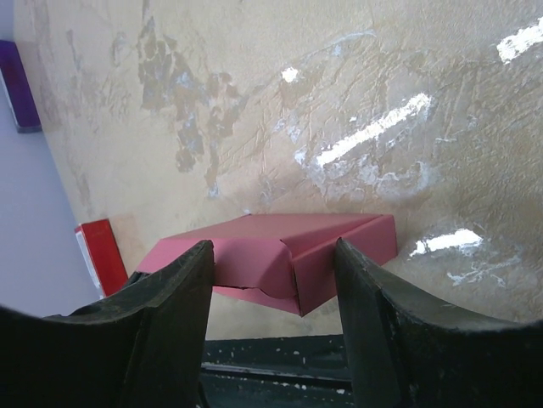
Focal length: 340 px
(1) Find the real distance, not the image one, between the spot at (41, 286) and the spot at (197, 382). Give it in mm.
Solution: roughly 734 millimeters
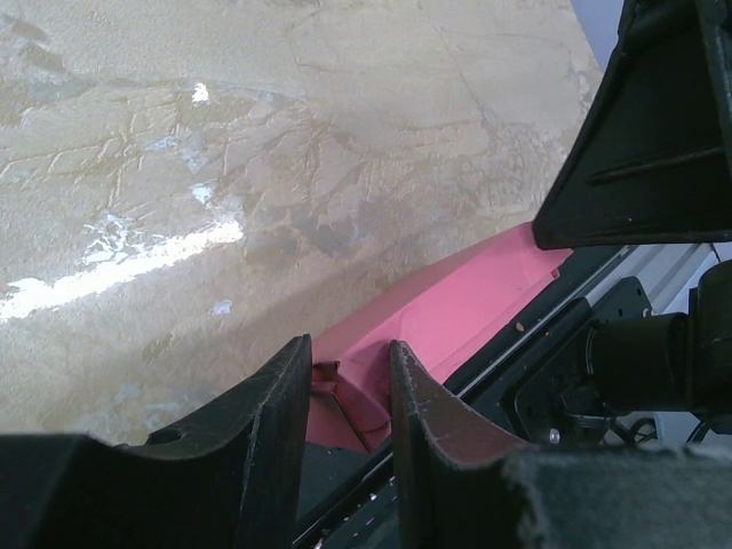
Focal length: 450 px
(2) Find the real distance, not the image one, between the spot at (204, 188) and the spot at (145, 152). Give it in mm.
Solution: roughly 28 millimeters
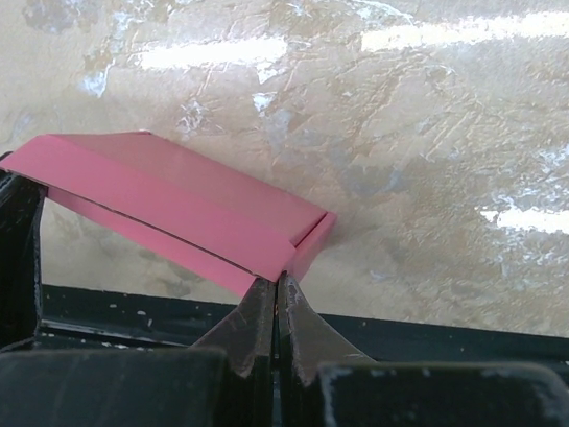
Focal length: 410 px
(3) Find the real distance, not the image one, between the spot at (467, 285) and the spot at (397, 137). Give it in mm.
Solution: roughly 86 millimeters
